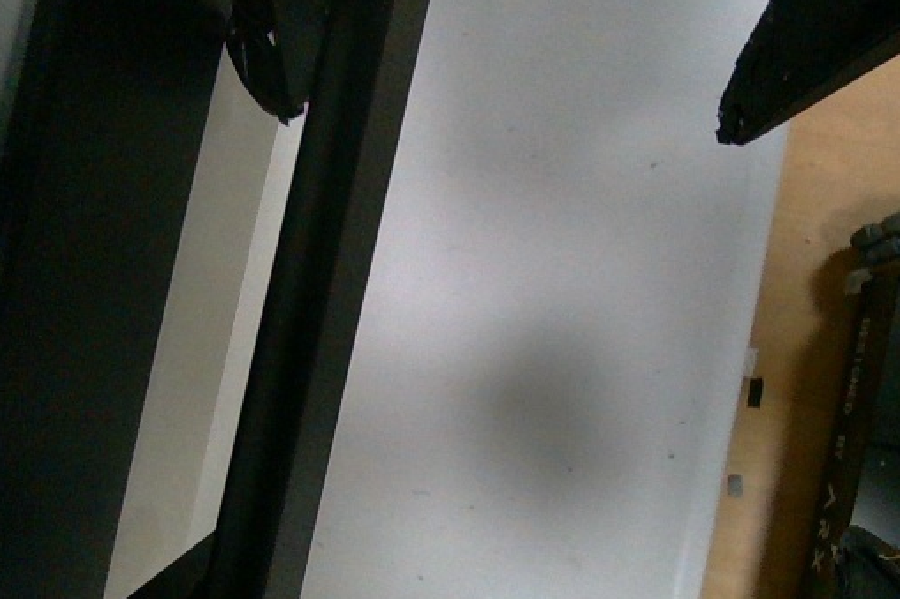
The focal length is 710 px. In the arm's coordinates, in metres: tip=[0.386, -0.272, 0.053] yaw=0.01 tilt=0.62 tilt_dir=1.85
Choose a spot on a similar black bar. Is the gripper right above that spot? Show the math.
Similar black bar: pixel (319, 290)
Spot straight below the gripper: (570, 467)
Error right in the image: about -0.020 m
Error up in the image: about 0.027 m
Image right, in the arm's axes = (cos(yaw), sin(yaw)) = (cos(0.01), sin(0.01)) = (1.000, 0.010)
Image up, in the arm's axes = (-sin(yaw), cos(yaw)) = (-0.010, 1.000)
Move = error right * image right + error up * image up = -0.020 * (1.000, 0.010) + 0.027 * (-0.010, 1.000) = (-0.020, 0.027) m
Target = tip + move = (0.386, -0.272) + (-0.020, 0.027) = (0.366, -0.245) m
Distance to move = sqrt((-0.020)^2 + 0.027^2) = 0.034 m
Lined up (within 0.02 m)? 0.034 >= 0.02, so no
